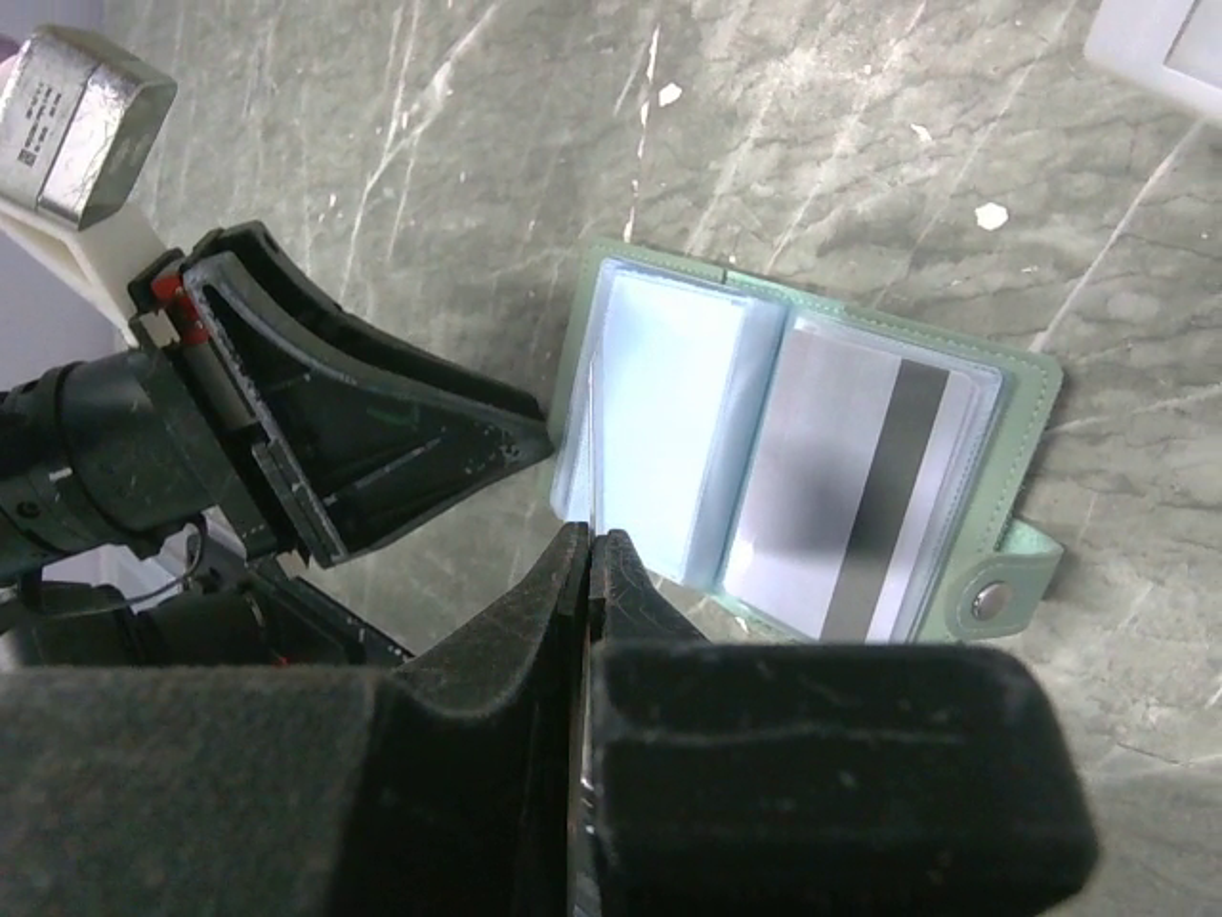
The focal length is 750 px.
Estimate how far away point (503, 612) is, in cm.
10.0
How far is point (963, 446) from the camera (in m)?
0.19
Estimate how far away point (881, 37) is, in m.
0.20
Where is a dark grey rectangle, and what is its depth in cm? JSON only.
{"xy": [919, 392], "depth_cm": 19.5}
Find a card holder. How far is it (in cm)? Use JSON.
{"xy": [812, 457], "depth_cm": 21.6}
